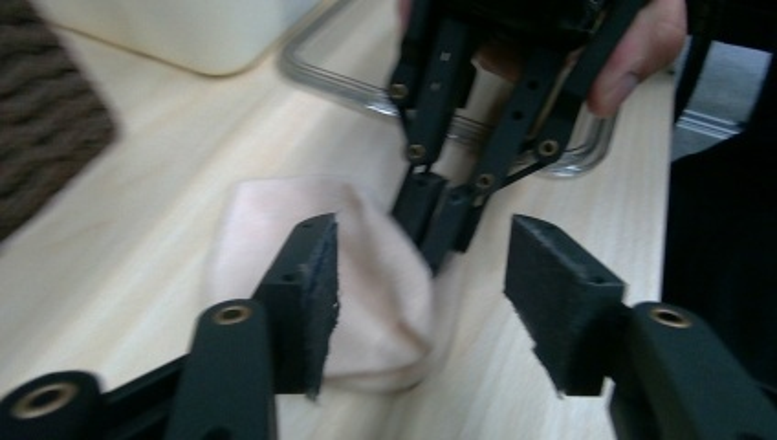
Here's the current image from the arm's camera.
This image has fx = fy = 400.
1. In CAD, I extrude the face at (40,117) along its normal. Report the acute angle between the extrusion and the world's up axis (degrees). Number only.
86
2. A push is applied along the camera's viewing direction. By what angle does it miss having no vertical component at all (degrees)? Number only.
56
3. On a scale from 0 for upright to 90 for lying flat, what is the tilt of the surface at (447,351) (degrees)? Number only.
90
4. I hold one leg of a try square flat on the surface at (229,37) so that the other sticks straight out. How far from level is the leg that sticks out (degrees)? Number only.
7
